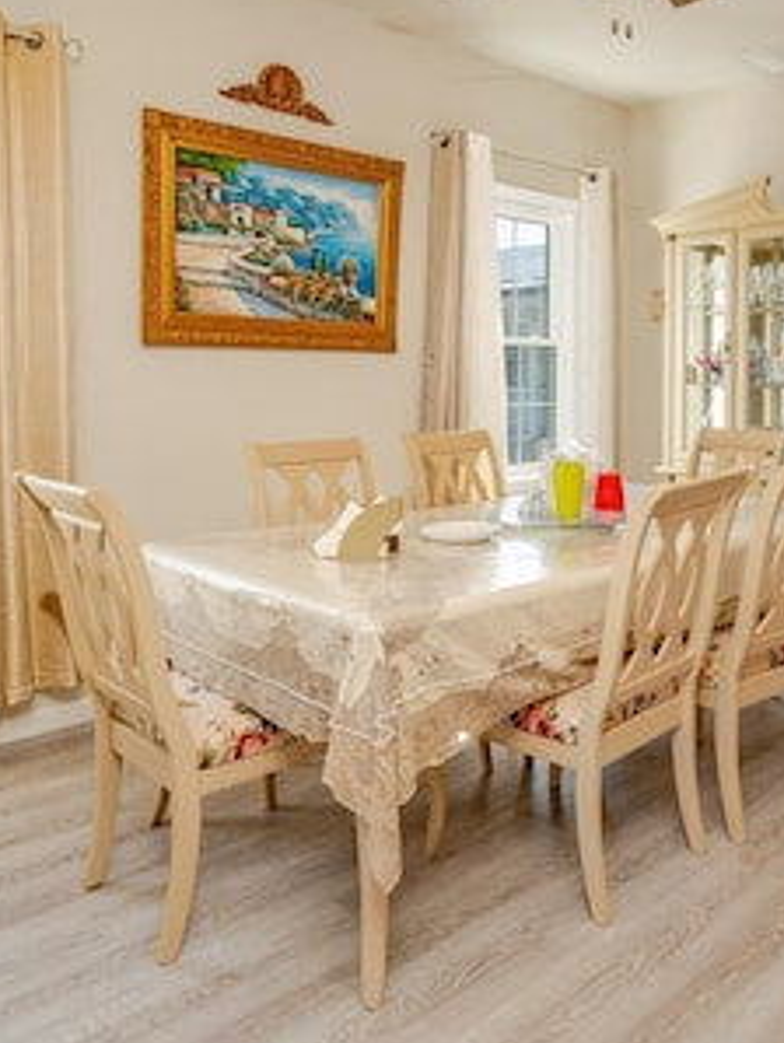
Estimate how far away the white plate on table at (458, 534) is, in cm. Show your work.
Endpoints: (417, 532), (497, 532)
True size ≈ 21.3 cm
Size in the image = 497 − 417 = 80 px
Focal length ≈ 960 px
Depth = focal length × true size / size in the image = 960 × 21.3 / 80 = 255.6 cm
